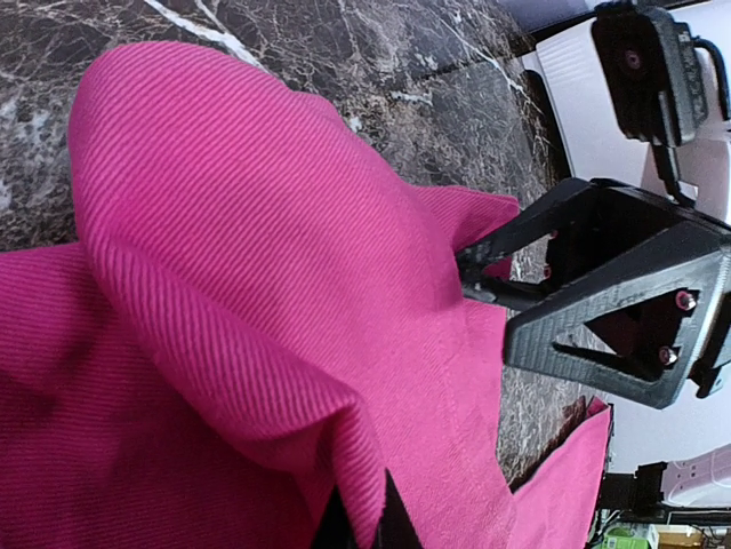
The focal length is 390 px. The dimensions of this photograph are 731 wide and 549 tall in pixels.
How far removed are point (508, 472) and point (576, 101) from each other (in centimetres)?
40.5

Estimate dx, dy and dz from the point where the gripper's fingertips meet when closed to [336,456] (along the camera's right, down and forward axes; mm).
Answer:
(-6, -20, -24)

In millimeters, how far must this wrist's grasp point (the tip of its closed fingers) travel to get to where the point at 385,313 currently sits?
47

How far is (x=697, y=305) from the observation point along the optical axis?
0.092 metres

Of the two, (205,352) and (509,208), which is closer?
(205,352)

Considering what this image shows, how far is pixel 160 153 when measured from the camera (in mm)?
66

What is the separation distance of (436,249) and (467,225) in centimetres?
3.5

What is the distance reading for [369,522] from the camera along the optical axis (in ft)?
0.209

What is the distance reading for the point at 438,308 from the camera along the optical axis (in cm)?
12.7

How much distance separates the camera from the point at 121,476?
2.78 inches

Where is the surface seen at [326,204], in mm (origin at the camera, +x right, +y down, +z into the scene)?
(-7, -17, 94)

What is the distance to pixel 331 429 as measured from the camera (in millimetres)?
69

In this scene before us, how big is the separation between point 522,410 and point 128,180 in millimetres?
292

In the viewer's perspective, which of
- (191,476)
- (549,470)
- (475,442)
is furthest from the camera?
(549,470)

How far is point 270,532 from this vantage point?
0.287 ft

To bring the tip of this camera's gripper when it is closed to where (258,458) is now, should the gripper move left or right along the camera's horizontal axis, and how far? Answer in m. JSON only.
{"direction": "left", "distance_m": 0.023}

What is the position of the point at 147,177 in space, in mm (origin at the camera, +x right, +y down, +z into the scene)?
(-39, -18, 65)

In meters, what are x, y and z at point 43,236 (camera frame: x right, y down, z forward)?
(-0.078, -0.010, 0.076)

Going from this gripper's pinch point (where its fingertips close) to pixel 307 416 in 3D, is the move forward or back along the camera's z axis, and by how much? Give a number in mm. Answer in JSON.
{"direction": "back", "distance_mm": 25}

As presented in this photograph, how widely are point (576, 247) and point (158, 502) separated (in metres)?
0.178

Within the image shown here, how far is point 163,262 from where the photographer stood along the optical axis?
71 millimetres

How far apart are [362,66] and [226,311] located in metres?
0.155

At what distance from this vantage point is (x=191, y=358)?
63 millimetres

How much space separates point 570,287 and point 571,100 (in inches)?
15.95

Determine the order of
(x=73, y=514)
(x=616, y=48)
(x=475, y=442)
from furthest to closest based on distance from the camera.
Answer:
(x=475, y=442), (x=616, y=48), (x=73, y=514)

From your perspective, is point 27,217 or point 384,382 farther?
point 384,382

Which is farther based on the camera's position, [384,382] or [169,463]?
[384,382]
